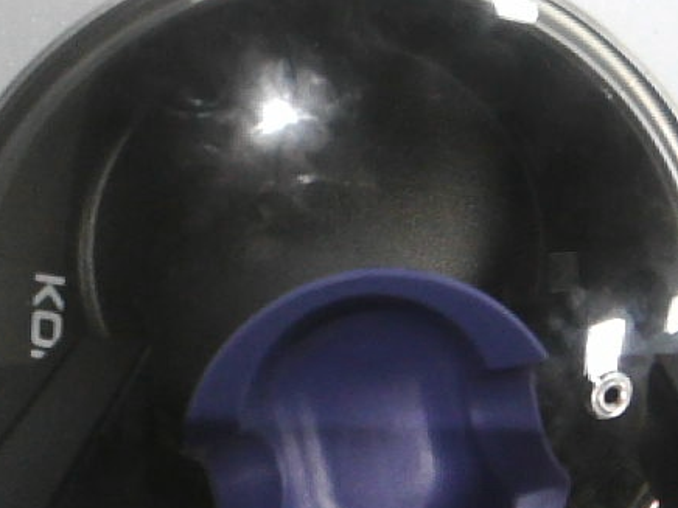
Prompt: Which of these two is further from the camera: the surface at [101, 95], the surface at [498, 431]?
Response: the surface at [101, 95]

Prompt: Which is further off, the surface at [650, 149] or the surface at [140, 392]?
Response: the surface at [650, 149]

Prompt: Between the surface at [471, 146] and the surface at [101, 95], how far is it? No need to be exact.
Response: 0.11 meters

